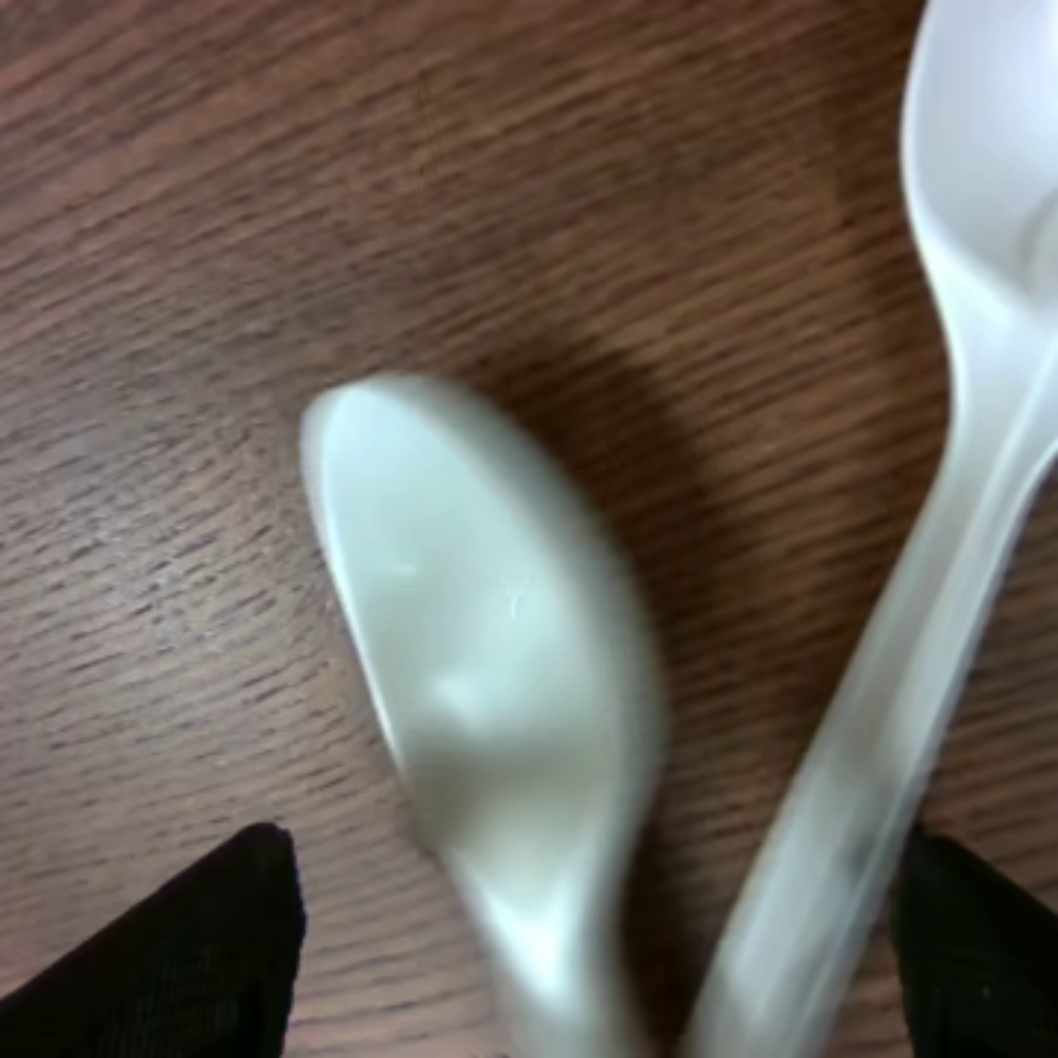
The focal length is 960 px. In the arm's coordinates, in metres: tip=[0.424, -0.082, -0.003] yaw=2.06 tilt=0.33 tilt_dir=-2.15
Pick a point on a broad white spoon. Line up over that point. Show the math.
Broad white spoon: at (483, 589)
Spot straight below the gripper: (606, 843)
Offset right in the image ≈ -0.013 m
Offset up in the image ≈ 0.027 m
Image right, in the arm's axes = (cos(yaw), sin(yaw)) = (cos(2.06), sin(2.06)) = (-0.470, 0.883)
Image up, in the arm's axes = (-sin(yaw), cos(yaw)) = (-0.883, -0.470)
Move = offset right × image right + offset up × image up = -0.013 × (-0.470, 0.883) + 0.027 × (-0.883, -0.470) = (-0.018, -0.024) m
New position = tip + move = (0.424, -0.082) + (-0.018, -0.024) = (0.406, -0.106) m
Distance to move = √((-0.018)² + (-0.024)²) = 0.030 m
Lined up before moving (within 0.02 m)? 0.030 ≥ 0.02, so no
